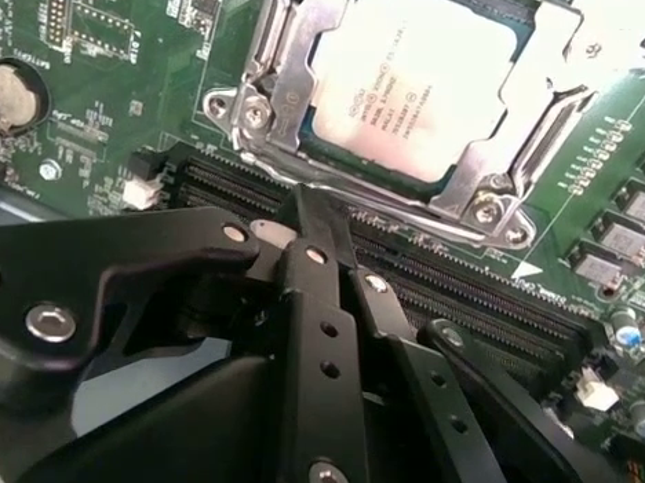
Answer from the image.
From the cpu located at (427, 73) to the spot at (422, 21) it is 12 mm.
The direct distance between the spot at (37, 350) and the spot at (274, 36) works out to 105 mm.
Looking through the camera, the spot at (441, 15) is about 130 mm away.
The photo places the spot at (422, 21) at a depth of 132 mm.
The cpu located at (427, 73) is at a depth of 138 mm.
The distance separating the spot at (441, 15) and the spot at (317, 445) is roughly 104 mm.
